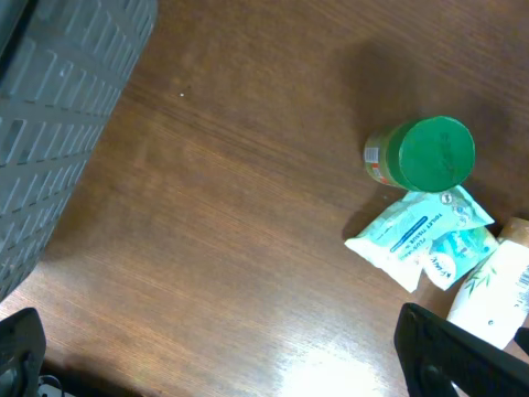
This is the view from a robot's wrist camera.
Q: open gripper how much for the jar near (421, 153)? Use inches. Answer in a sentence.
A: The width across the jar near (421, 153) works out to 2.5 in.
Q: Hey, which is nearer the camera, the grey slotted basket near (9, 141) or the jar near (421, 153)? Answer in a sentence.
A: Between the jar near (421, 153) and the grey slotted basket near (9, 141), the nearer to the camera turns out to be the grey slotted basket.
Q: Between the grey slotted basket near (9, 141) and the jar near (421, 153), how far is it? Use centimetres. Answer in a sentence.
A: A string stretched from the jar near (421, 153) to the grey slotted basket near (9, 141) would measure 30.5 cm.
